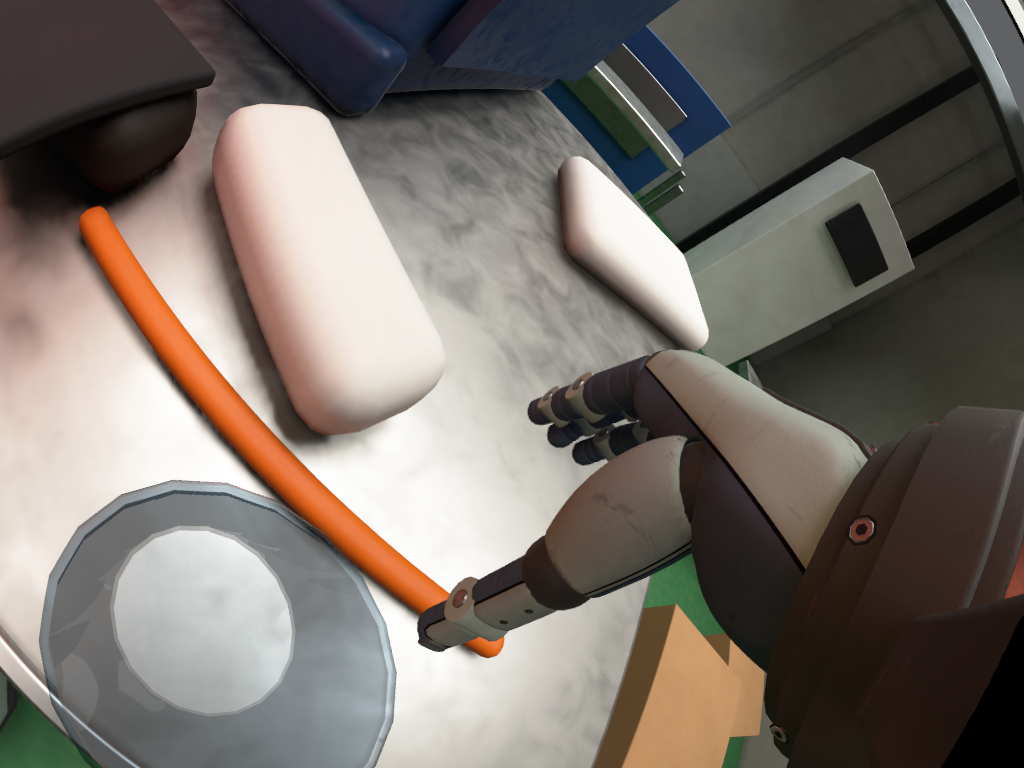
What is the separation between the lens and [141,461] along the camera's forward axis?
17.6 cm

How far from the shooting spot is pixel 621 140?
9.921 feet

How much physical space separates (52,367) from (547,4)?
0.59 meters

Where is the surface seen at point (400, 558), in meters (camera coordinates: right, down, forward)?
(-0.068, 0.107, 0.245)

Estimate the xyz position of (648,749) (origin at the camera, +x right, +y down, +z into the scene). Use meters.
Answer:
(0.361, 0.967, 0.818)

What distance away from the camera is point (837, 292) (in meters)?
2.77

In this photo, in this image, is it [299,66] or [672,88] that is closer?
[299,66]

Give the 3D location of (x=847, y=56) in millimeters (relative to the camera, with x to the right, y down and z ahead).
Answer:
(3507, -3424, 2607)

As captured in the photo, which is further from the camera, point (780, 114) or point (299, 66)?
point (780, 114)

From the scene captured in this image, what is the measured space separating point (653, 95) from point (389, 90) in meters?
3.18

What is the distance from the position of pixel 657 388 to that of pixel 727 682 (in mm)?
1701

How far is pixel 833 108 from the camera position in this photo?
9.976 ft

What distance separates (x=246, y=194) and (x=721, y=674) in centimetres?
174.5

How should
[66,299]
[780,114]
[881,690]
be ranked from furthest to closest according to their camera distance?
[780,114], [66,299], [881,690]

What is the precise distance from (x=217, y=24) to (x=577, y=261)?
59.2cm

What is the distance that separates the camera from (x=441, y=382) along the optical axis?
13.90 inches

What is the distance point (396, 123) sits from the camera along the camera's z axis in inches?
18.07

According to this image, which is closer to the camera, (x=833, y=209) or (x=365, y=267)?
(x=365, y=267)

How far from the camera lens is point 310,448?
255mm

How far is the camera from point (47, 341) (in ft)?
0.49

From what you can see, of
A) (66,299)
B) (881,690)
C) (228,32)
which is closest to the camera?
(881,690)

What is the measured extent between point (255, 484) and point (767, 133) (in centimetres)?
522.3

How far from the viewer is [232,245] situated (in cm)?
24.4
